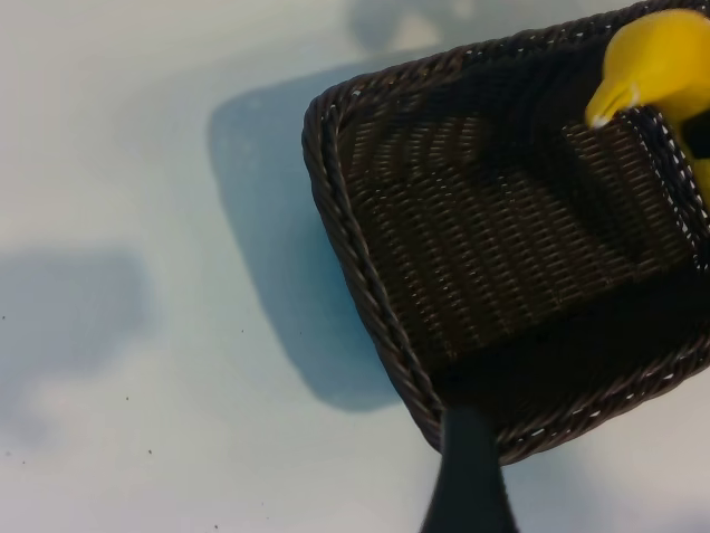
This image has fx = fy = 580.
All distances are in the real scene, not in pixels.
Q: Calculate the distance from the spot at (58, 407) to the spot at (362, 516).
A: 17.4 cm
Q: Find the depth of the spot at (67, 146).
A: 33.7 cm
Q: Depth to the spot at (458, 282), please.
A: 37.6 cm
